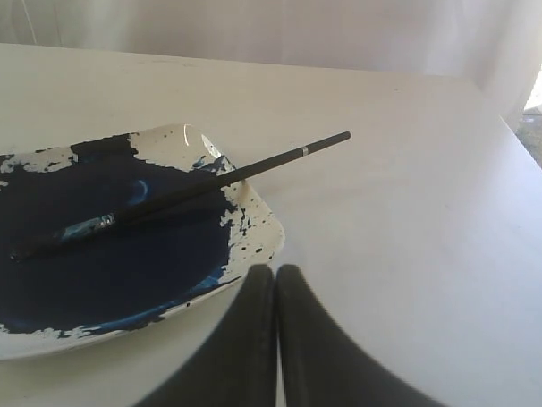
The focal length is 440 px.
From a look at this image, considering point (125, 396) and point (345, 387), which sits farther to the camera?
point (125, 396)

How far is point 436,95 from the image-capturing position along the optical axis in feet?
2.123

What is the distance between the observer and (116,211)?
1.201ft

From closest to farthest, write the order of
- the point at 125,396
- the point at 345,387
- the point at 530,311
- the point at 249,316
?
the point at 345,387 → the point at 249,316 → the point at 125,396 → the point at 530,311

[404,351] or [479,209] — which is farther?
[479,209]

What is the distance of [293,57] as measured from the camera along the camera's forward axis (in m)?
0.766

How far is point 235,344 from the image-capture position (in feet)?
0.266

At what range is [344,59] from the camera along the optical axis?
759 millimetres

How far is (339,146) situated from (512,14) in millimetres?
423

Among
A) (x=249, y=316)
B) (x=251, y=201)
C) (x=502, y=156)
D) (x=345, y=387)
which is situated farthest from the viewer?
(x=502, y=156)

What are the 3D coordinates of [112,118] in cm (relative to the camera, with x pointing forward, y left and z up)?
(53.4, 19.4, 10.4)

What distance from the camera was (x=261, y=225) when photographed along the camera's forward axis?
0.363m

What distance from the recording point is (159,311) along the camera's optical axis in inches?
11.19

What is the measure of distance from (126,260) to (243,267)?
92 mm

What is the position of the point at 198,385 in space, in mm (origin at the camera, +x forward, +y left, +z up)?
(69, 11, -28)

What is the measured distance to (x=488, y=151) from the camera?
1.700 ft

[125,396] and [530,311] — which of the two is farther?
[530,311]

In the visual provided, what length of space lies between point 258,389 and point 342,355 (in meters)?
0.017

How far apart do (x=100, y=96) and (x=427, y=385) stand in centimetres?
50.9

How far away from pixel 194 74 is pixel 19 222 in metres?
0.372

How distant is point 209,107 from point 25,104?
229 mm

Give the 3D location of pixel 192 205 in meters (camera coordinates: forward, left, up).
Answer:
(0.400, 0.071, -0.002)

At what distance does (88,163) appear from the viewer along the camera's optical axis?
43.6 centimetres
